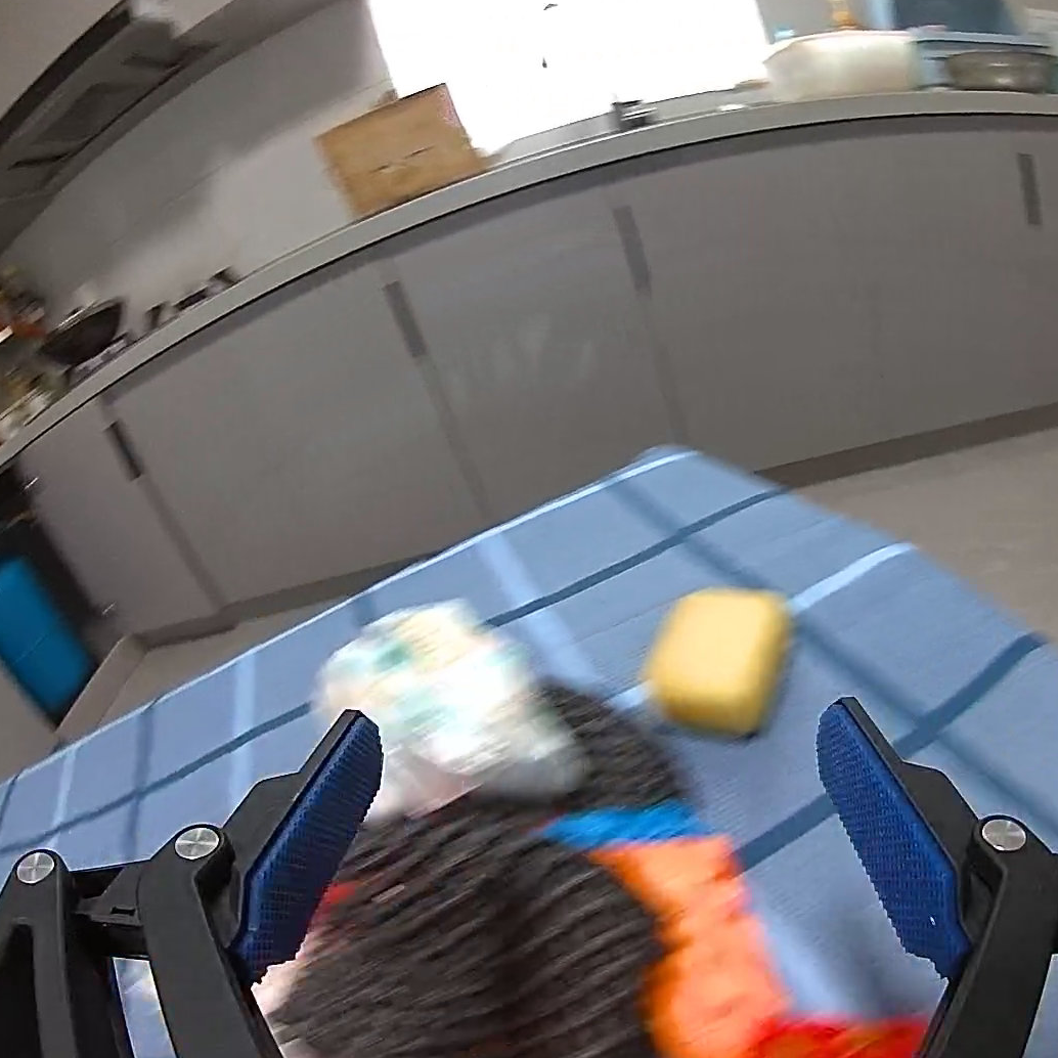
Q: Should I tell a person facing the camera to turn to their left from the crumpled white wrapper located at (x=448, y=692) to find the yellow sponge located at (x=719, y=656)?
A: Yes.
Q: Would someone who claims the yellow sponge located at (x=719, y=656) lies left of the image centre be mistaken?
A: Yes.
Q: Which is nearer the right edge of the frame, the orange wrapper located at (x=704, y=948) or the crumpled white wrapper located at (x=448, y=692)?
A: The orange wrapper.
